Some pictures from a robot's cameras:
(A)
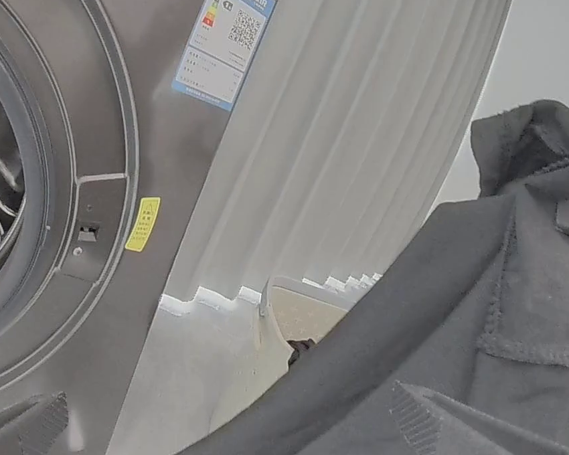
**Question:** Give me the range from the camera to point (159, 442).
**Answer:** 57.4 centimetres

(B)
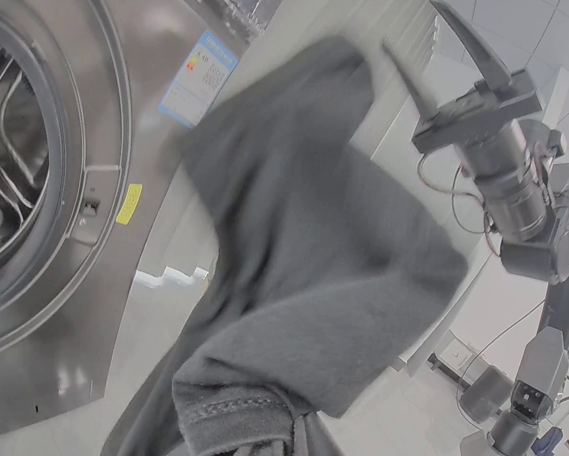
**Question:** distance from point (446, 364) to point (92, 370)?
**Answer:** 275.7 centimetres

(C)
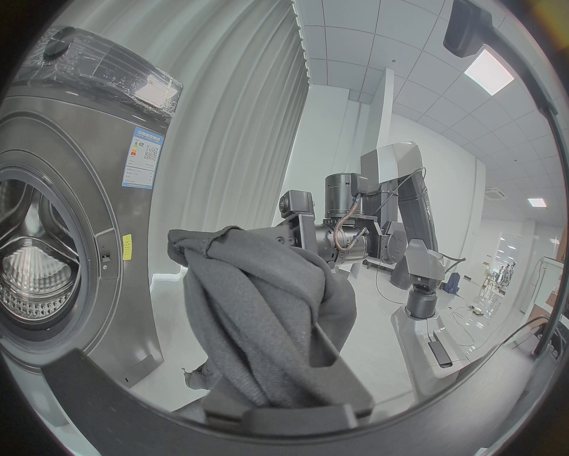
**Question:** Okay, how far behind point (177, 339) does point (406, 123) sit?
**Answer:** 157.0 centimetres

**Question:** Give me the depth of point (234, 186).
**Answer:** 127.0 centimetres

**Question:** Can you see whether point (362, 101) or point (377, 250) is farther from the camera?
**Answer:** point (362, 101)

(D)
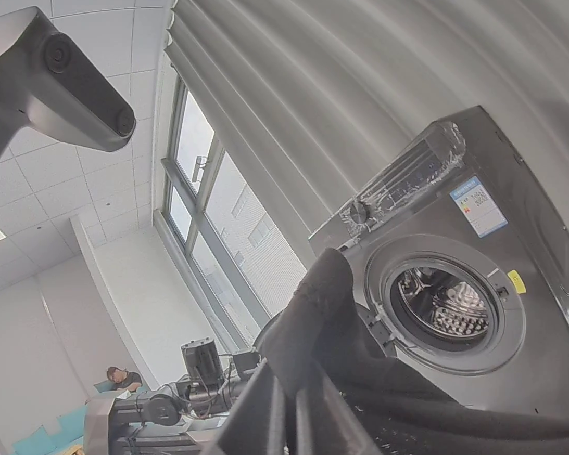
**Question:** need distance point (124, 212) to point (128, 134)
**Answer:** 421.4 centimetres

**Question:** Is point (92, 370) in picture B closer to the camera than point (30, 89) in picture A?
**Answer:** no

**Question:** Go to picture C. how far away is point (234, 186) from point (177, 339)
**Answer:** 114.3 centimetres

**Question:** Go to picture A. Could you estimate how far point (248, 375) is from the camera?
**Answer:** 54.5 centimetres

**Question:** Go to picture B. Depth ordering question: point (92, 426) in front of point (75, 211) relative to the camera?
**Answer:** no

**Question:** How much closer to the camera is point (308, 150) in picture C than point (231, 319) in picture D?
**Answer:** 148.6 centimetres

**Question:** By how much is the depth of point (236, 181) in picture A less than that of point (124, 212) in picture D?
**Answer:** 274.9 centimetres

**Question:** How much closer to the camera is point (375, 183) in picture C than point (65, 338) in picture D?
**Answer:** 294.2 centimetres

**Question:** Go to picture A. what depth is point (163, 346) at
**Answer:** 83.6 centimetres

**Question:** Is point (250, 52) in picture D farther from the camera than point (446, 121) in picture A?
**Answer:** no

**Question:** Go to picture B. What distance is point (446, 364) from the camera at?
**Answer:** 191.9 centimetres

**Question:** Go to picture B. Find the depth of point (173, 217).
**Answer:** 92.6 centimetres

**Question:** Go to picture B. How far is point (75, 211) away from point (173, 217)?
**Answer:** 71.5 centimetres

